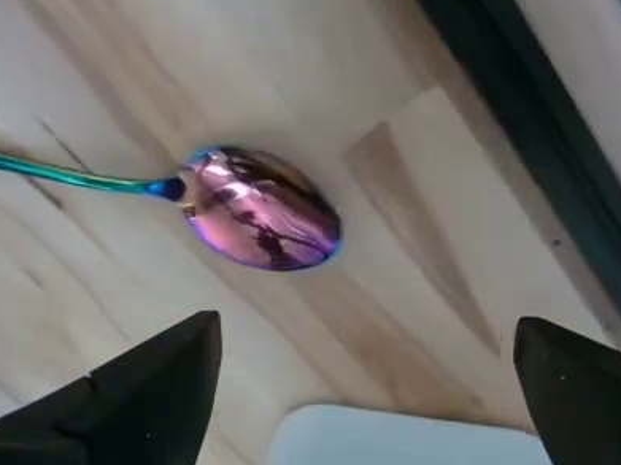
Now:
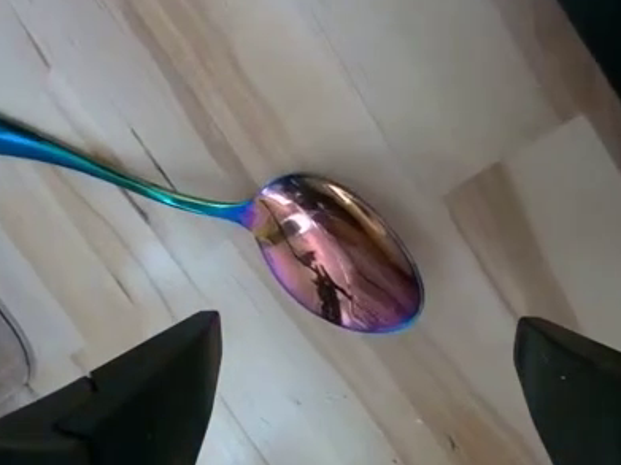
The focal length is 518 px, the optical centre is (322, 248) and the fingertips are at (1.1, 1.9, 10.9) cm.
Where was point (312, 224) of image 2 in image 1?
[248, 189]
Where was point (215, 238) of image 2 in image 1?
[136, 214]
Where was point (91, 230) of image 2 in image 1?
out of view
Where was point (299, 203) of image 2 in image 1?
[236, 173]
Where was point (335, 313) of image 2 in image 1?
[277, 259]
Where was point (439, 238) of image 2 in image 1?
[341, 188]
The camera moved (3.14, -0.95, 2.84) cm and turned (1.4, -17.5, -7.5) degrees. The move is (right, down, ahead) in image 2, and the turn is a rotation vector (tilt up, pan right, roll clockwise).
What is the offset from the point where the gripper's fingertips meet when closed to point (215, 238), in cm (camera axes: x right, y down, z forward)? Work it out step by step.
Match in image 1: (136, 214)
Lens distortion: small
Corrected for the turn = (136, 214) rotated by (-1.4, 17.5, 7.5) degrees = (306, 216)
Parallax in x = 306 - 215 = 91 px
Pixels from centre = 306 - 322 = -16 px
Depth = (focal length * move right - pixels from centre * move ahead) / parallax = (518 * 3.14 - (-16) * 2.84) / 91 = (1626.52 - (-45.44)) / 91 = 1671.96 / 91 = 18.4 cm
Right of the camera = (x - centre x) * depth / focal length = (215 - 322) * 18.4 / 518 = -3.8 cm
Down from the camera = (y - centre y) * depth / focal length = (238 - 248) * 18.4 / 518 = -0.4 cm
Offset = (right, down, depth) - fingertips = (-3.8, -0.4, 18.4) - (1.1, 1.9, 10.9) = (-4.9, -2.3, 7.5) cm
Between the fingers? no
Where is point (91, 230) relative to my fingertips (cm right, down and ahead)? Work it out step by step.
Match in image 1: out of view, so can't triangulate
Estimated depth: about 21.3 cm
Right of the camera = (x - centre x) * depth / focal length = (91 - 322) * 21.3 / 518 = -9.5 cm
Down from the camera = (y - centre y) * depth / focal length = (230 - 248) * 21.3 / 518 = -0.7 cm
Offset = (right, down, depth) - fingertips = (-9.5, -0.7, 21.3) - (1.1, 1.9, 10.9) = (-10.6, -2.6, 10.4) cm
Between the fingers? no
